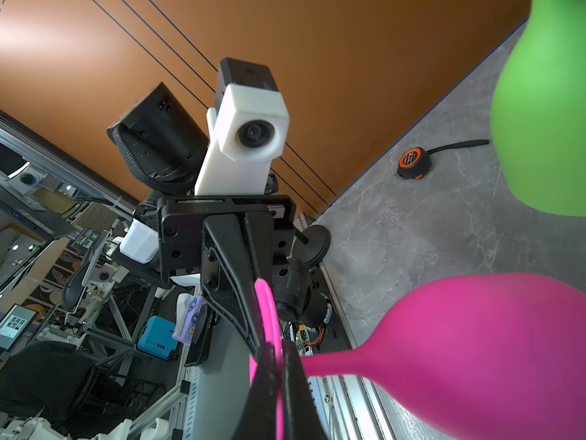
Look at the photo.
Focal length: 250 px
distance from camera to the spot at column 16, row 217?
1) 145.9 cm
2) 21.6 cm
3) 40.9 cm
4) 77.2 cm
Answer:
3
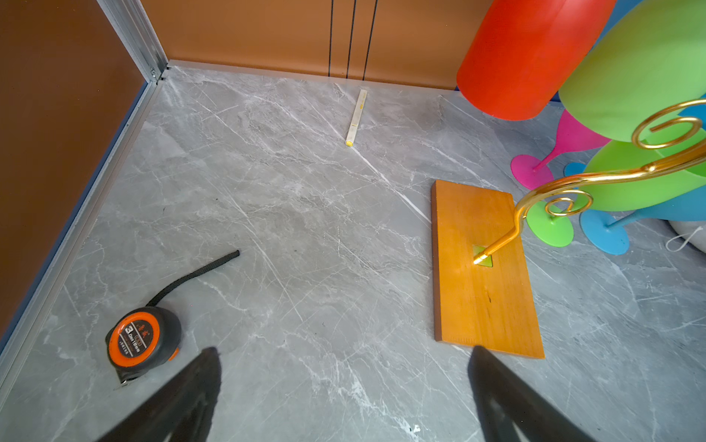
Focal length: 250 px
distance from camera to the spot at column 360, row 84?
1) 49.3 cm
2) 76.8 cm
Answer:
1
